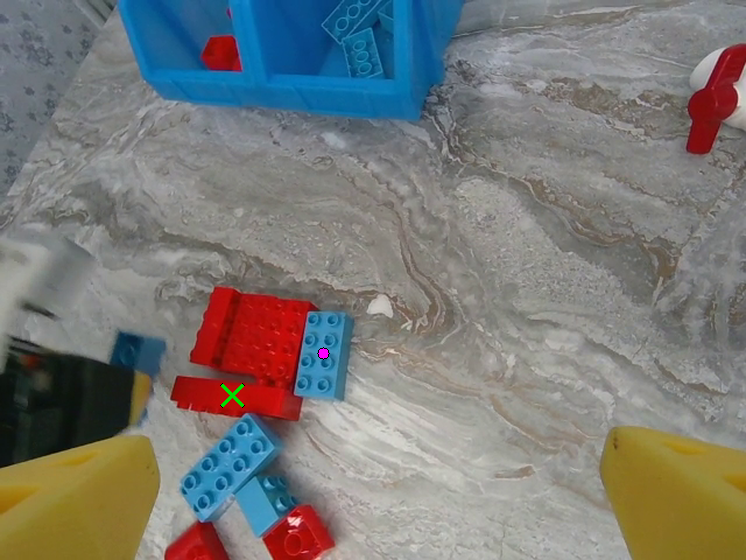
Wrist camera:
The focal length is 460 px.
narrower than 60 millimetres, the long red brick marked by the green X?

yep

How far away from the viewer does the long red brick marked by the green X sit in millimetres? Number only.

330

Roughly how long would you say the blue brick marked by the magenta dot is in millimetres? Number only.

63

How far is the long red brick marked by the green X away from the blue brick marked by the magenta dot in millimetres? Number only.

73

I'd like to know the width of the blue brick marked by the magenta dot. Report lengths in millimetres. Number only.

35

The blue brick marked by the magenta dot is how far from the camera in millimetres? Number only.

333

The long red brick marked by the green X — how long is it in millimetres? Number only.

100

